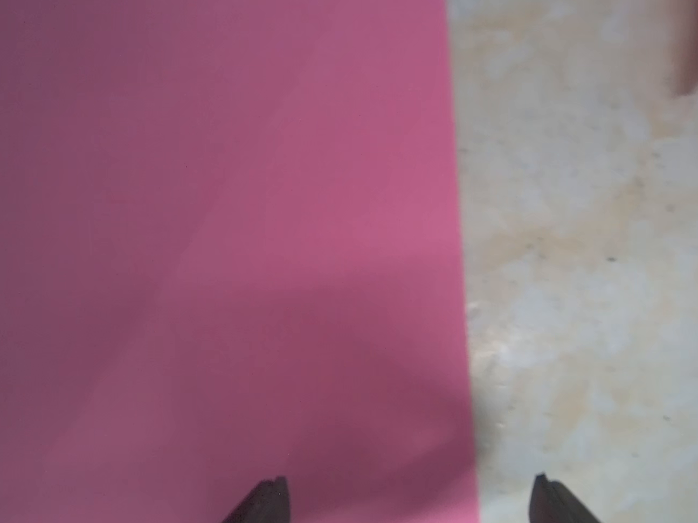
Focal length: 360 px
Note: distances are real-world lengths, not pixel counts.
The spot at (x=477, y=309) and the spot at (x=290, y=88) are 0.070 m apart.
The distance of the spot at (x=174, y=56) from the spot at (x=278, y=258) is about 0.045 m.
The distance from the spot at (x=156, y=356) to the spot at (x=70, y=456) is 0.030 m.
